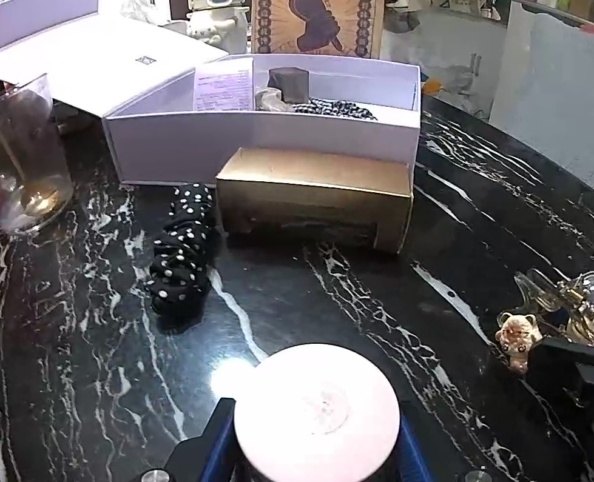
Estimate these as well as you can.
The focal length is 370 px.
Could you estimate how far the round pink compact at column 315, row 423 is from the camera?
Estimated at 3.7 inches.
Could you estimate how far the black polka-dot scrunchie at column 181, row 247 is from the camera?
Estimated at 6.7 inches.
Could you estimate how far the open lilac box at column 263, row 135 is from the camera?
Estimated at 8.8 inches.
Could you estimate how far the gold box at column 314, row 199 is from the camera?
Estimated at 7.3 inches.
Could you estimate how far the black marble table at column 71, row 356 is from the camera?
Estimated at 5.9 inches.
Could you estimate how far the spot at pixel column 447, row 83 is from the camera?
Estimated at 76.7 inches.
